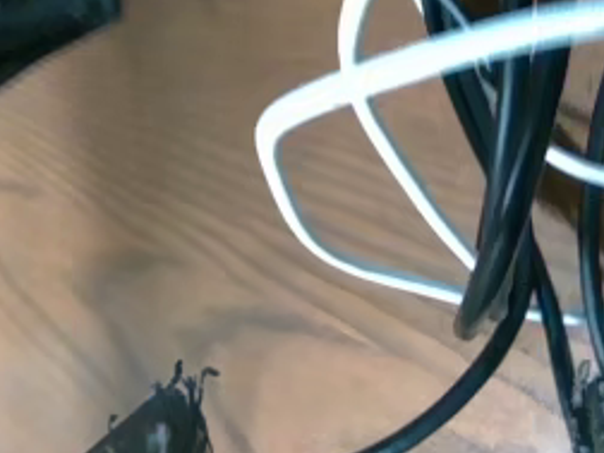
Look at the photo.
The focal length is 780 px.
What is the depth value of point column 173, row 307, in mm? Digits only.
332
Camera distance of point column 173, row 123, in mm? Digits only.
320
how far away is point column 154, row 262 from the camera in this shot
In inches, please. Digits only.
13.5
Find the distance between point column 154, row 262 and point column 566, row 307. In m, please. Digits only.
0.201
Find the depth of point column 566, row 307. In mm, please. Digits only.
186
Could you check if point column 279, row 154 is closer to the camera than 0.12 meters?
No
